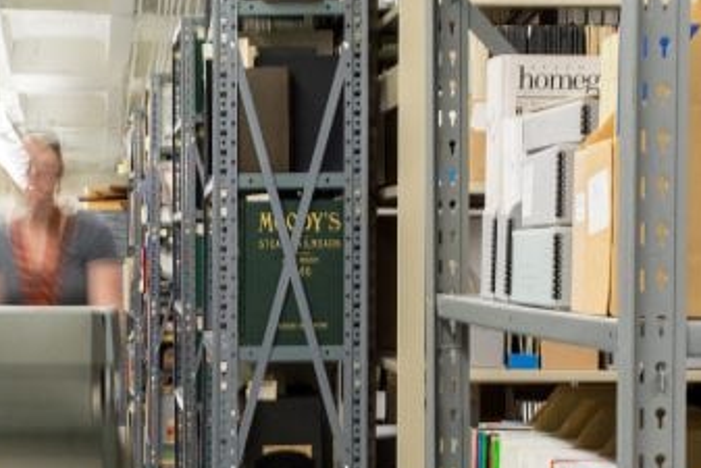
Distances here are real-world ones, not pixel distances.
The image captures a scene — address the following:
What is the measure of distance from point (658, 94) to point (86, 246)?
4.54 meters

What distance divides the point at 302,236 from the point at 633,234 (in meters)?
2.40

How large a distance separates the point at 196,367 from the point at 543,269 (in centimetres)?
436

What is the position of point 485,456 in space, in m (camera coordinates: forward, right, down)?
(2.16, 0.20, 0.33)

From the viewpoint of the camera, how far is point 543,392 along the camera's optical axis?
186 inches

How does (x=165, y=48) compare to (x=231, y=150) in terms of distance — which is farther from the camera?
(x=165, y=48)

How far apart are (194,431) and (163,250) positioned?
6.89ft

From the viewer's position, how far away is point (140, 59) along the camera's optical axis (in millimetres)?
17196

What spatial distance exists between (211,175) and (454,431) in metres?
1.97

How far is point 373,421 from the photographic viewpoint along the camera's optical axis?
3.69 m

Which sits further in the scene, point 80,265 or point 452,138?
point 80,265

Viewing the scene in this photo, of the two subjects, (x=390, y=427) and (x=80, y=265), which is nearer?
(x=390, y=427)

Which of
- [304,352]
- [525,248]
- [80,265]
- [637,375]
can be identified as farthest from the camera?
[80,265]

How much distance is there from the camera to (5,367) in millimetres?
4759

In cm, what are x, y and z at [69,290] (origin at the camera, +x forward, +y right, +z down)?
(570, -112, 22)

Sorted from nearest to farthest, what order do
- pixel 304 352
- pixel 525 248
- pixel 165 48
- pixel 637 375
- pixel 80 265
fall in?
pixel 637 375 → pixel 525 248 → pixel 304 352 → pixel 80 265 → pixel 165 48

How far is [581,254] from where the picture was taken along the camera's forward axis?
160cm

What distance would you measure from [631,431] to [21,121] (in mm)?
21773

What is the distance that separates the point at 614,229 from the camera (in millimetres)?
1470

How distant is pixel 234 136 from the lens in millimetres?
3705

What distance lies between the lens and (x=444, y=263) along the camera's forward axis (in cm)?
216

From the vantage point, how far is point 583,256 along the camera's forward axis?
1.59 meters

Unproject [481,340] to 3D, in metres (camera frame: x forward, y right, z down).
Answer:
(4.02, 0.36, 0.29)
